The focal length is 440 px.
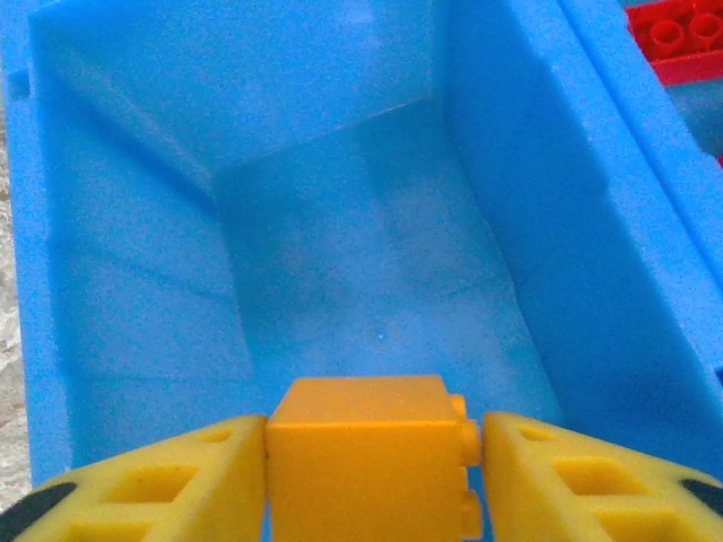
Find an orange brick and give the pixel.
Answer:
(367,463)

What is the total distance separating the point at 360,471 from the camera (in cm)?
8.3

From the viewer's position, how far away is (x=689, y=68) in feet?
0.651

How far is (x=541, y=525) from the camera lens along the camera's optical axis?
2.43 inches

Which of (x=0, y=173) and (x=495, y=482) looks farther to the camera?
(x=0, y=173)

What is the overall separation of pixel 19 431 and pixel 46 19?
0.198m

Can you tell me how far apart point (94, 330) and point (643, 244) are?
135mm

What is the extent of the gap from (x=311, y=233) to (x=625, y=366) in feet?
0.487

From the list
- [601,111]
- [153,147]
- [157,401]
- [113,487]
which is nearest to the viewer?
[113,487]

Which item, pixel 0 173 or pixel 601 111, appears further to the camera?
pixel 0 173

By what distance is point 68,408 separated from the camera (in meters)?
0.102

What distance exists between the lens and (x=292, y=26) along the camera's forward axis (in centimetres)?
16.8

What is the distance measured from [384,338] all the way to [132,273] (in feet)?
0.351

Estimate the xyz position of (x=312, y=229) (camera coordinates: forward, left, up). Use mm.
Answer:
(220, 27, 21)

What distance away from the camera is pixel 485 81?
0.149 meters

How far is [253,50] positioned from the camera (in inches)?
6.81

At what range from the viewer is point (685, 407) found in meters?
0.093

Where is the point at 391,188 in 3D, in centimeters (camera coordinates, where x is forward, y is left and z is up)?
(21.9, -1.2, 4.1)
